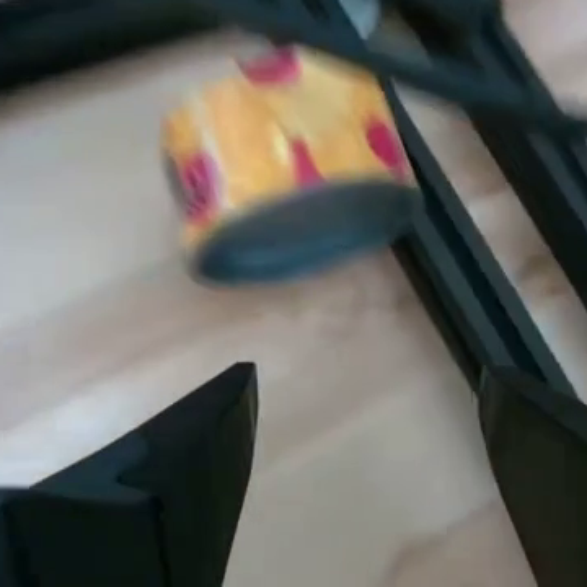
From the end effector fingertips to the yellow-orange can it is 5 centimeters.
